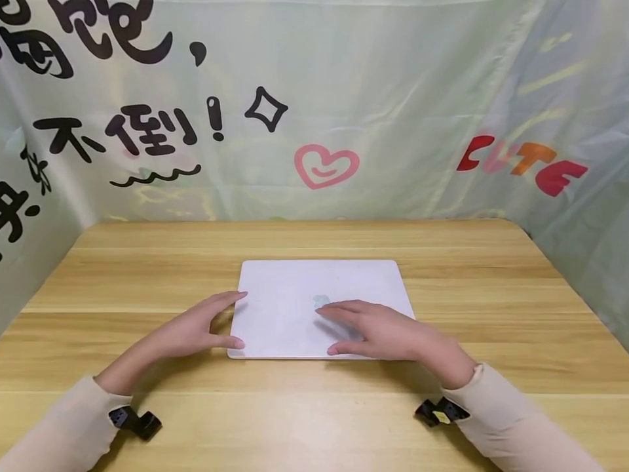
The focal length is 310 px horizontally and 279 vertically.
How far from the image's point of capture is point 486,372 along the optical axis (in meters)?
0.363

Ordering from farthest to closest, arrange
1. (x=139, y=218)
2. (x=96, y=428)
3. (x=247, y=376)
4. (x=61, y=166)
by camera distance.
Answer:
(x=139, y=218) > (x=61, y=166) > (x=247, y=376) > (x=96, y=428)

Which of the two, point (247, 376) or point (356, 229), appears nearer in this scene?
point (247, 376)

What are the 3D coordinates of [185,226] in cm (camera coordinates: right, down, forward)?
(-30.3, -2.5, 70.4)

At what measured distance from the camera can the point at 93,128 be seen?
1.659 ft

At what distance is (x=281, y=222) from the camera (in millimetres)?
719

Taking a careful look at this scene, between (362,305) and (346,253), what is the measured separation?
0.193 metres

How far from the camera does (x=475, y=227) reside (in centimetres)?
71.8

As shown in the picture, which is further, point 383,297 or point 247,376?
point 383,297

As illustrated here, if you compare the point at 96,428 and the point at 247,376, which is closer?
the point at 96,428

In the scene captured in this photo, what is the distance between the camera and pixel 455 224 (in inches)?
28.51

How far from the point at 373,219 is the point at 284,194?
0.224 metres

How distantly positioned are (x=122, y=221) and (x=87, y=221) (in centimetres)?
7.1

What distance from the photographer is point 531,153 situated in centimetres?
61.4

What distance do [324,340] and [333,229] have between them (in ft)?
0.965

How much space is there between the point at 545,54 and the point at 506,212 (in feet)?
1.172

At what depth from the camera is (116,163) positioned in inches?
22.38

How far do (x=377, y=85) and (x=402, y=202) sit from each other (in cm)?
30.0

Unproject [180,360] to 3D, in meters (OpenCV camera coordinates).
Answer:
(-0.205, 0.210, 0.456)

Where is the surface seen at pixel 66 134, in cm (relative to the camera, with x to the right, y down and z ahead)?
(-44.4, -20.2, 51.9)

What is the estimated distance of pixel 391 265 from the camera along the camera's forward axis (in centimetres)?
61.1

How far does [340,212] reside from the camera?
70.6cm

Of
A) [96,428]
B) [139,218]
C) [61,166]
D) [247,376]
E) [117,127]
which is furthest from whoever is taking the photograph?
[139,218]
